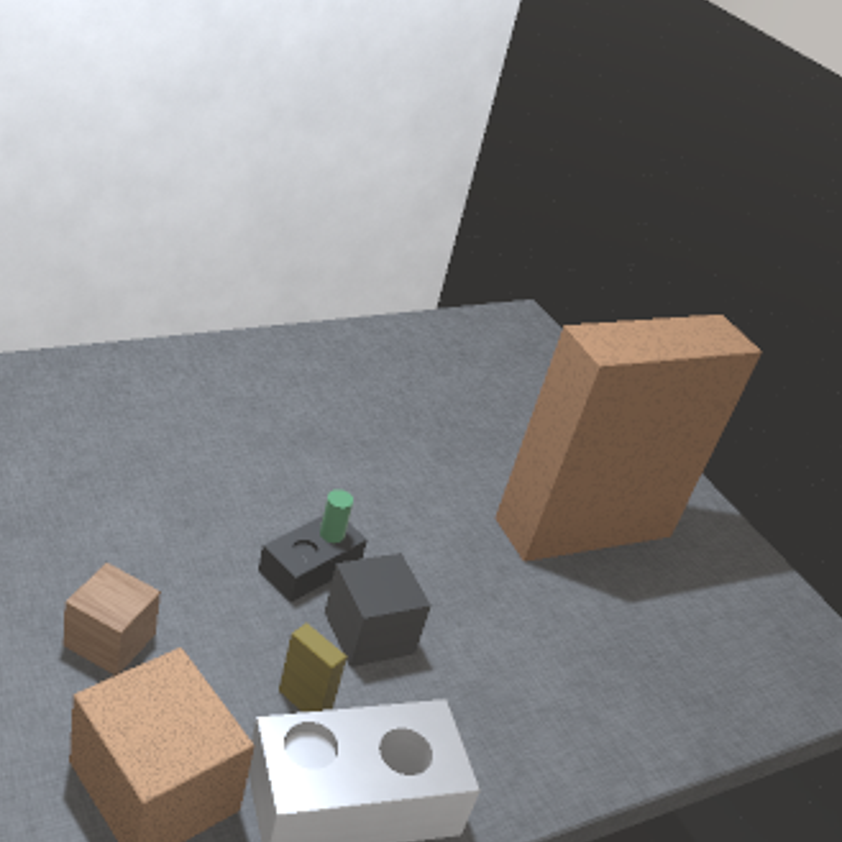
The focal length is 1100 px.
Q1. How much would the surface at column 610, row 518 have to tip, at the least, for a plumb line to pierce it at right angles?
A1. 90°

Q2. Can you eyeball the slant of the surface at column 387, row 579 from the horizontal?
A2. 0°

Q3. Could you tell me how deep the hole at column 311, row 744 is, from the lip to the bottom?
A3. 0.010 m

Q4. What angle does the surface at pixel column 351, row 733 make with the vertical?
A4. 89°

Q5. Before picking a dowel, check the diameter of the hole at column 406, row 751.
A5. 0.034 m

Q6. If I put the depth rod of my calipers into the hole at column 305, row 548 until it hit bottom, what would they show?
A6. 0.005 m

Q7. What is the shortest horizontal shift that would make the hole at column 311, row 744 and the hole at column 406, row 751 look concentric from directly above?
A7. 0.059 m

